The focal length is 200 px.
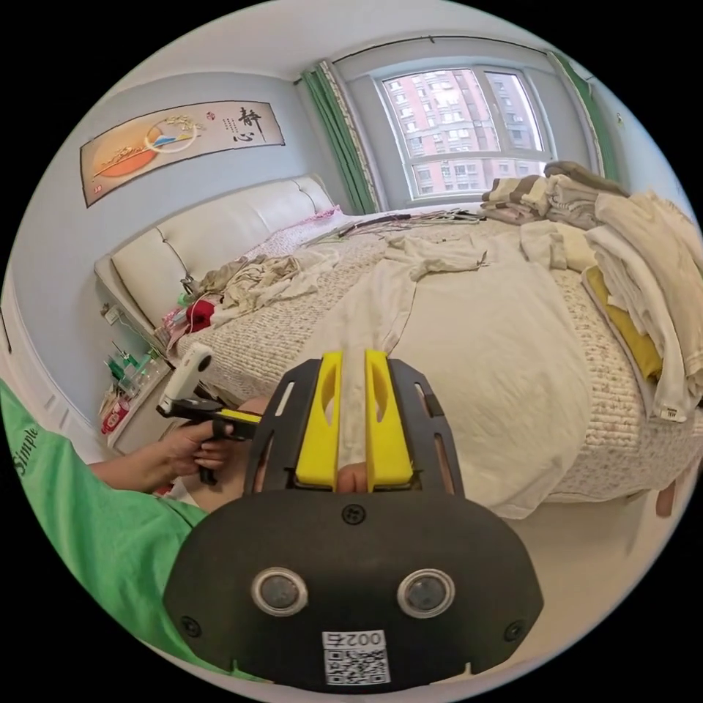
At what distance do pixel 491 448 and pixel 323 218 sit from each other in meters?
2.078

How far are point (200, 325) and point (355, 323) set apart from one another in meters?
0.720

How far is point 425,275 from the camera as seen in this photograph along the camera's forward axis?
0.467 m

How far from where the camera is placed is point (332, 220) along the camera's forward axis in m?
1.716

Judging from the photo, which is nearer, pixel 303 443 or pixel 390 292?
pixel 303 443

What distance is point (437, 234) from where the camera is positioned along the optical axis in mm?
738

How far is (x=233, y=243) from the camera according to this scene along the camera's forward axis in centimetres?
111.3

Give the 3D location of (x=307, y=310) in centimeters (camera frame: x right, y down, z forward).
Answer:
(-12.0, -11.8, 51.1)

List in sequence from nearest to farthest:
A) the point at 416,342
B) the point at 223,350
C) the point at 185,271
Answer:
the point at 416,342, the point at 223,350, the point at 185,271

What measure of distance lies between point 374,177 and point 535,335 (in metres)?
2.687

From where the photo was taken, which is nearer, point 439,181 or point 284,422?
point 284,422

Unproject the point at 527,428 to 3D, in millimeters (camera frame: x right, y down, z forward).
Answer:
(207, 85, 184)

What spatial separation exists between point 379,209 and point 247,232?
1730 millimetres

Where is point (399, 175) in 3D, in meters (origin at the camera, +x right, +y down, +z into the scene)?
(0.550, -2.224, 1.903)

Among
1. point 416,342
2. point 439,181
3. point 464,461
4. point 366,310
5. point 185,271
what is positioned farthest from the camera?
point 439,181

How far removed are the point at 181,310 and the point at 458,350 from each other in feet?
3.792

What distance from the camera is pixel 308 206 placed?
63.52 inches

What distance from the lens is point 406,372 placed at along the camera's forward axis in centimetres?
9.9

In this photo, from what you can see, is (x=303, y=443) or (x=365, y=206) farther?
(x=365, y=206)

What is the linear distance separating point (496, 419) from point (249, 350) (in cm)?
51.4

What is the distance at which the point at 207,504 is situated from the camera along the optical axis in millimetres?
237

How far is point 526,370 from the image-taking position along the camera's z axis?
211 millimetres

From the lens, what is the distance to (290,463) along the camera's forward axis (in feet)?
0.201
